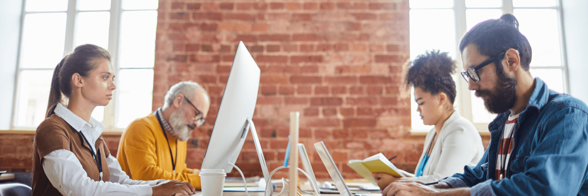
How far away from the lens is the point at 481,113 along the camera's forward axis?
266cm

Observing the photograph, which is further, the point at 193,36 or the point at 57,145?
the point at 193,36

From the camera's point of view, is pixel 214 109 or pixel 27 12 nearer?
pixel 214 109

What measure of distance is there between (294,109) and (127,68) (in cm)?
152

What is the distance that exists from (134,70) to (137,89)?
0.18 meters

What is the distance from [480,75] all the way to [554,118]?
24cm

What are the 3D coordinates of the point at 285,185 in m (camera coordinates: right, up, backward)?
(-0.04, -0.46, -1.69)

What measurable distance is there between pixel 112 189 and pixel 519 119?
1.33 meters

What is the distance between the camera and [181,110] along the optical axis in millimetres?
2021

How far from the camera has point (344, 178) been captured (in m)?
2.40

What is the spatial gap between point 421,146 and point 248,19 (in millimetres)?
1661

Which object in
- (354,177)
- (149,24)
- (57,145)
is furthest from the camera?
(149,24)

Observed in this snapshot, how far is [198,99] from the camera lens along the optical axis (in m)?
2.05

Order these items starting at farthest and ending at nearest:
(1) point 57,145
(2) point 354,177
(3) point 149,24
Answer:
1. (3) point 149,24
2. (2) point 354,177
3. (1) point 57,145

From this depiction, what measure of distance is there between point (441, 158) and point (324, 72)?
118 cm

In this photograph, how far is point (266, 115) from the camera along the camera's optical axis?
97.3 inches

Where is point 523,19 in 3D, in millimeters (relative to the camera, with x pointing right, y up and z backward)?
(2010, 688, -2807)

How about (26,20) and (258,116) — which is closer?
(258,116)

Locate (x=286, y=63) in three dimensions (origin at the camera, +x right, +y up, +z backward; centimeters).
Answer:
(-6, 27, -251)

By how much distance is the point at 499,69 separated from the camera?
97cm

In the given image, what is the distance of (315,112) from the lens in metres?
2.47

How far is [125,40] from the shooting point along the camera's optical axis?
2.85 meters

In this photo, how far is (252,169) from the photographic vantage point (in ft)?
7.98
